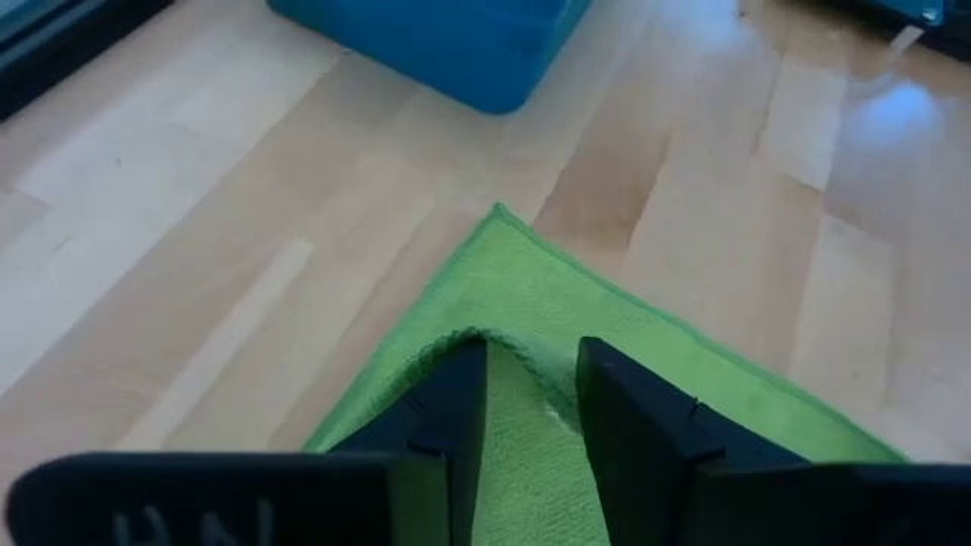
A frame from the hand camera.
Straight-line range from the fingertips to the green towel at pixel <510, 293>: 12 centimeters.
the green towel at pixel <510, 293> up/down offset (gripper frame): 3 centimeters down.
